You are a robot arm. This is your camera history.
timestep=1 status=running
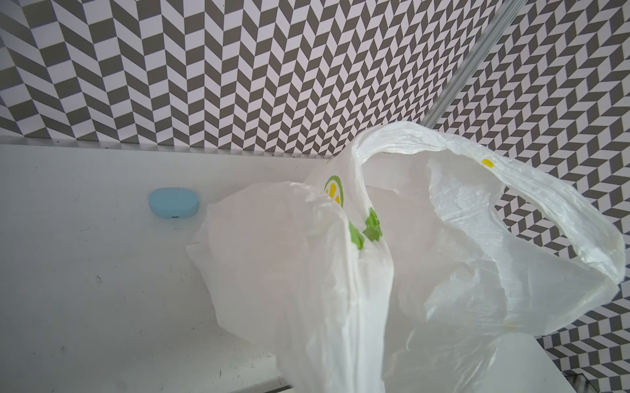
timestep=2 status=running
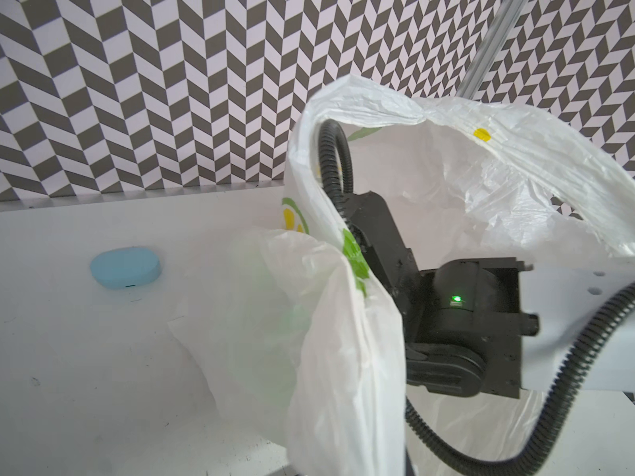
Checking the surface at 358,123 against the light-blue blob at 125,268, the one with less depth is the surface at 358,123.
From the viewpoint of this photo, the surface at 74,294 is 334 millimeters away.
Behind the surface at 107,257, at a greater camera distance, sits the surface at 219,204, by 116 millimeters.
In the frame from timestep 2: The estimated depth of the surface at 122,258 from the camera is 352 millimeters.
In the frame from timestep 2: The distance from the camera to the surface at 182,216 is 434 millimeters.
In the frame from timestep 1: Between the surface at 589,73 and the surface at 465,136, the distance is 250 millimeters.
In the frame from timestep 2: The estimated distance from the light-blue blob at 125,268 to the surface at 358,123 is 325 millimeters.
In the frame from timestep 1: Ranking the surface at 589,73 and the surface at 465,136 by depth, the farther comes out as the surface at 465,136.
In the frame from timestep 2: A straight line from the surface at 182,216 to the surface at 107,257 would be 107 millimeters long.
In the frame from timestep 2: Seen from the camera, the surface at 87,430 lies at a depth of 259 millimeters.
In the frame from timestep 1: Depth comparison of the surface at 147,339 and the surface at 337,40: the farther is the surface at 337,40.
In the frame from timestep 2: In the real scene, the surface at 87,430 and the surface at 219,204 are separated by 297 millimeters, point to point.
